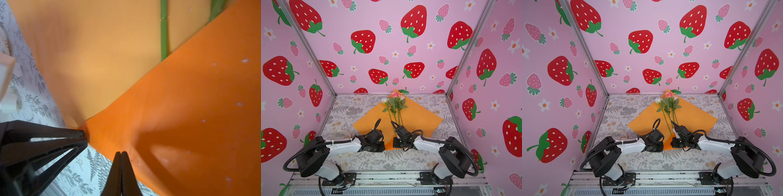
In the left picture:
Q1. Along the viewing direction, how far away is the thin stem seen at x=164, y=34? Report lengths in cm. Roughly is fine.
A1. 9 centimetres

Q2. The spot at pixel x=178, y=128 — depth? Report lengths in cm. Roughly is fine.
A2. 9 centimetres

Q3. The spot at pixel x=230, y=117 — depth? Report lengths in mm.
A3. 78 millimetres

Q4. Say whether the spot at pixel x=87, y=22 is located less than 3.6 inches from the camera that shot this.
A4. no

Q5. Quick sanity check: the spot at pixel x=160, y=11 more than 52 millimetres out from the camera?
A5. yes

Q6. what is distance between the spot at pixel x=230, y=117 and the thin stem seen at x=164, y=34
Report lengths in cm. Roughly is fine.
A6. 7 centimetres

